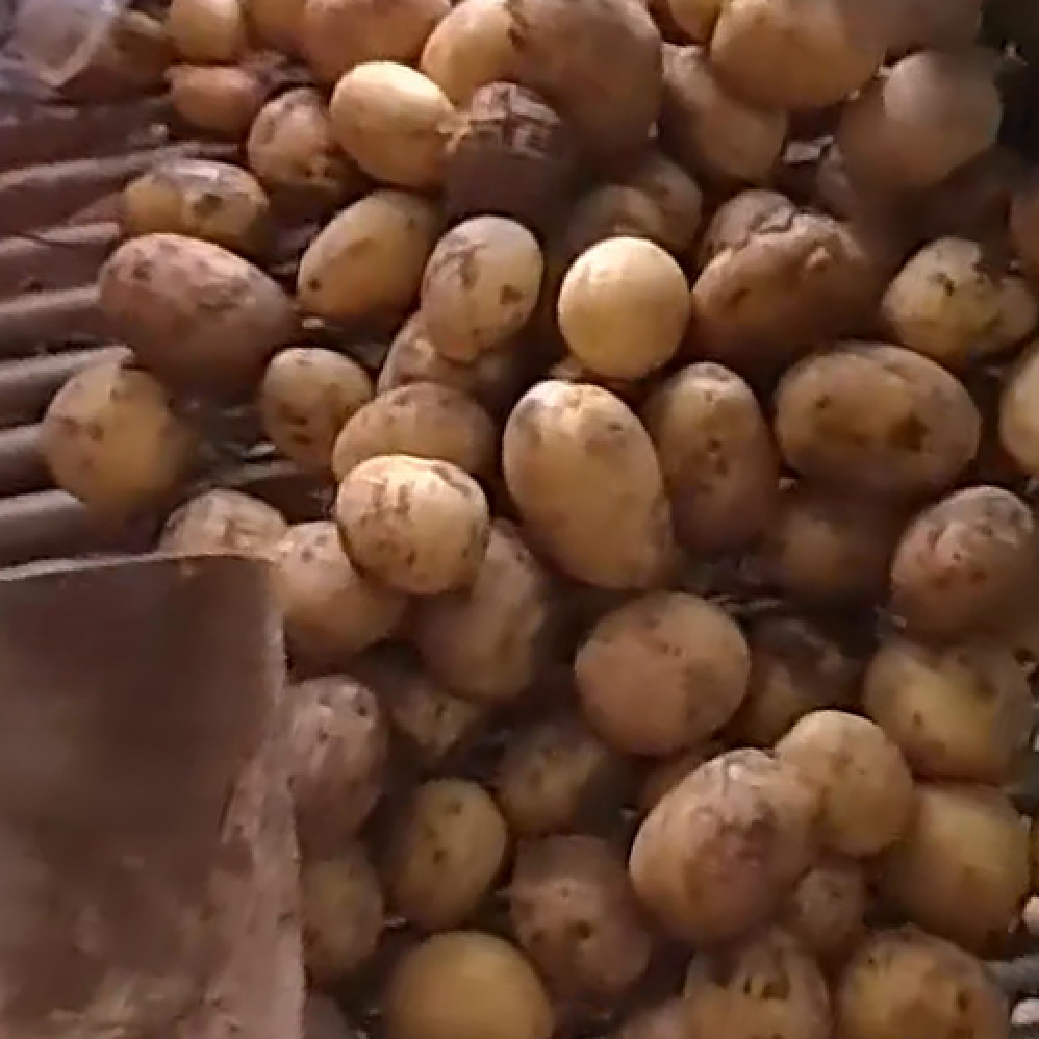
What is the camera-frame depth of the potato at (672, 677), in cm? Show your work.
Opposite edges: (573, 677), (751, 677)
True size parallel to the image plane ≈ 6.4 cm
Size in the image = 751 − 573 = 178 px
Focal length ≈ 1440 px
Depth = focal length × true size / size in the image = 1440 × 6.4 / 178 = 51.8 cm
